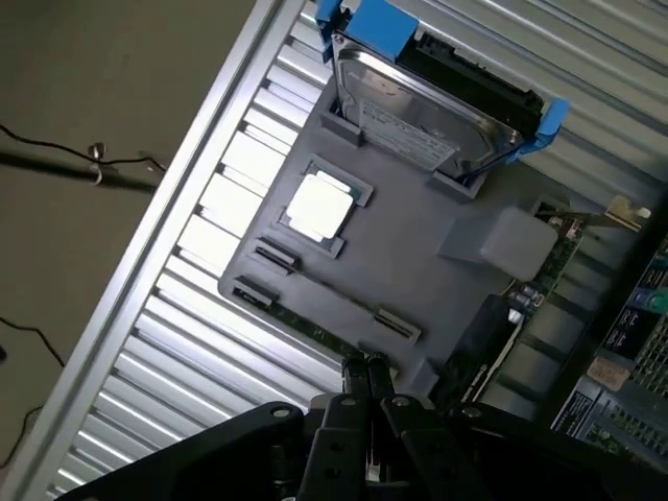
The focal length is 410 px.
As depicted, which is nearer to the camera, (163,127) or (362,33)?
(362,33)

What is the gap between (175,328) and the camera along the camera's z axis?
0.351 m

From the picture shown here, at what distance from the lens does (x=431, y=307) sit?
0.328 meters

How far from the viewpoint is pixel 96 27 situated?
3.979ft

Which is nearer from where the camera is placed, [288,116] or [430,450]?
[430,450]

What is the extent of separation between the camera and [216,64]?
3.842 ft

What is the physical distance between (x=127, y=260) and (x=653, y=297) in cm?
40.9

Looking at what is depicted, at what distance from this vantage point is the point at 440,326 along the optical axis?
328mm

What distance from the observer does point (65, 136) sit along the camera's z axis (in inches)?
48.45

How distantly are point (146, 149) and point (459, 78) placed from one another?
1.208 m

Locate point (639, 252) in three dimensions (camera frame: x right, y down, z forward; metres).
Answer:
(0.235, -0.002, 0.313)

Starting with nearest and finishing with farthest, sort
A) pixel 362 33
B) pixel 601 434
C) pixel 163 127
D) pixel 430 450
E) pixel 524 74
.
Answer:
pixel 430 450 → pixel 362 33 → pixel 601 434 → pixel 524 74 → pixel 163 127

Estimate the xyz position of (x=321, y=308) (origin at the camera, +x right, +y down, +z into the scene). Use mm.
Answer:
(-9, 43, 333)

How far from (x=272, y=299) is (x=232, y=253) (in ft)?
0.190

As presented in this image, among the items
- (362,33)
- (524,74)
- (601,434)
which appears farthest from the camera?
(524,74)

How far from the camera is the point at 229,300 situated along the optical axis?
34.5cm

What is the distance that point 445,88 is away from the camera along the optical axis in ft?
0.590

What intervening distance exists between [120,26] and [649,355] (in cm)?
146.4

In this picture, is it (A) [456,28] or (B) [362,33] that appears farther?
(A) [456,28]

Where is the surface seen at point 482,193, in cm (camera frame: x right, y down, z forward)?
(11.8, -4.9, 32.4)

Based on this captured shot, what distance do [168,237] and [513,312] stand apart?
274 mm

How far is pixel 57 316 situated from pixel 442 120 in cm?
140.9

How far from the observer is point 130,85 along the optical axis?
1.204 meters
